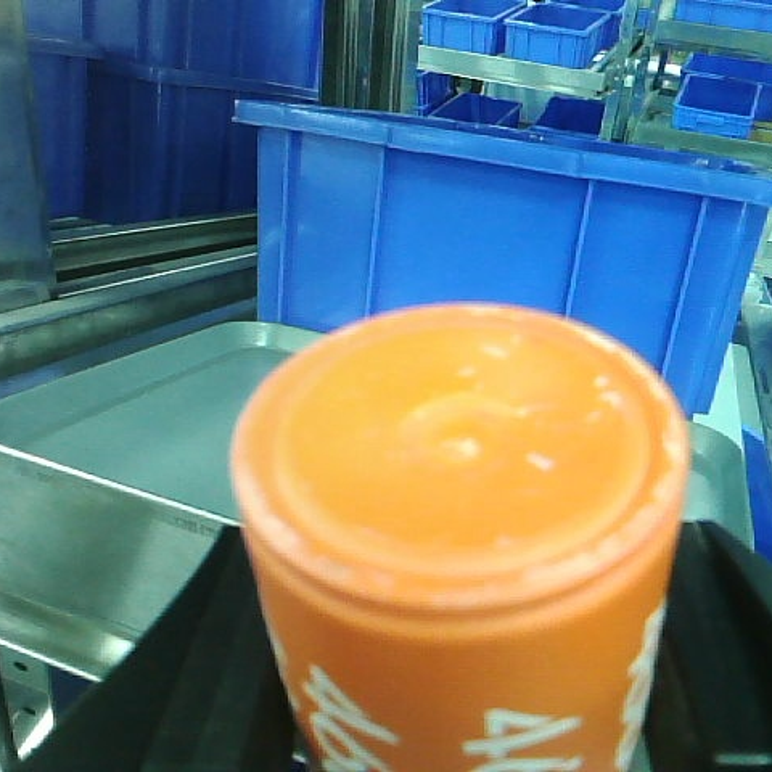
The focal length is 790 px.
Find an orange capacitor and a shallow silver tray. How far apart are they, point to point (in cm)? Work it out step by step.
Orange capacitor: at (462, 484), depth ~ 7.7 cm
Shallow silver tray: at (123, 404), depth ~ 43.8 cm
Offset across the image ~ 18.5 cm
Depth offset = 43.8 - 7.7 = 36.1 cm
Total distance = sqrt(offset across the image**2 + depth offset**2) = sqrt(18.5**2 + 36.1**2) = 40.6 cm
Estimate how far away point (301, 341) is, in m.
0.555
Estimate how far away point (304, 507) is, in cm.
7.5
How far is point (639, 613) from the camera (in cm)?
7.8
